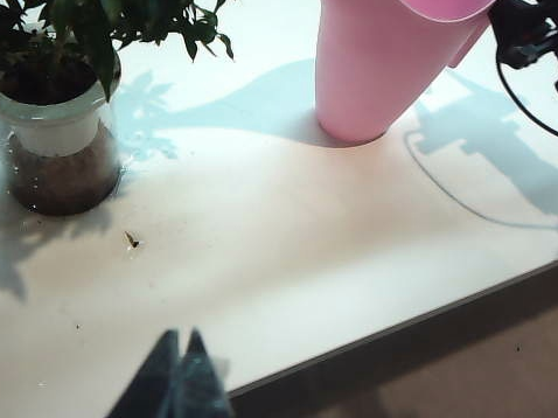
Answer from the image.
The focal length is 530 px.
**how far forward must the claw go to be level with the can at pixel (399, 34)
Measure in centimetres. Answer in JSON.**
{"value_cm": 34.8}

**What's the left-right separation from the fingertips to the can at pixel (399, 34)? Measure in centimetres. Answer in JSON. Count right as positive.**
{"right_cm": 13.8}

